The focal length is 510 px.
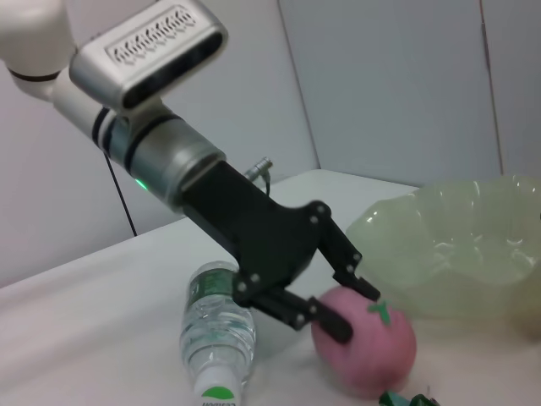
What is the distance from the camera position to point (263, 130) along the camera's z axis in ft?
2.970

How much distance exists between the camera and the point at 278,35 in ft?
2.881

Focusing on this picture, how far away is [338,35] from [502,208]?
0.380 m

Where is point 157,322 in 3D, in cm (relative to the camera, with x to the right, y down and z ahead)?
(-12.2, 12.2, 52.9)

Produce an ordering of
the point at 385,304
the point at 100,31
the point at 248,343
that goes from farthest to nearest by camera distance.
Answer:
the point at 100,31 → the point at 248,343 → the point at 385,304

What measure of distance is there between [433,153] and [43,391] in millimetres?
518

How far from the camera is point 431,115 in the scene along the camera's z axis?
0.648 metres

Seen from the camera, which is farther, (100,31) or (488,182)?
(100,31)

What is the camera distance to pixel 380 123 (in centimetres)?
74.2

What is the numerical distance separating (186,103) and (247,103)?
105 millimetres

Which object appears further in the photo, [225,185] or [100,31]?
[100,31]

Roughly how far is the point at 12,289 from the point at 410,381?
606 millimetres

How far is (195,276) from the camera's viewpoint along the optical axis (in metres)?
0.471

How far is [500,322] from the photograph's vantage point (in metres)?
0.391

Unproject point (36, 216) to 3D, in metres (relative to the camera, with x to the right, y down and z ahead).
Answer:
(-0.372, 0.019, 0.803)

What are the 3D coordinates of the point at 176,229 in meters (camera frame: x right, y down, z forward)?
(-0.158, 0.041, 0.812)

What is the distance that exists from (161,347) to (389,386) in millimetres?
234

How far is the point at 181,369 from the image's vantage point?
43.8cm

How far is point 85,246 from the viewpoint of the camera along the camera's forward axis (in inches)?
33.16

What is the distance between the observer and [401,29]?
0.640 metres

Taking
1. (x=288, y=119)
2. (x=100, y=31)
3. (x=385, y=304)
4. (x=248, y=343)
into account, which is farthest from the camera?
(x=288, y=119)

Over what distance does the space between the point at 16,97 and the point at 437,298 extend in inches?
26.28

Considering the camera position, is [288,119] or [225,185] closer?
[225,185]
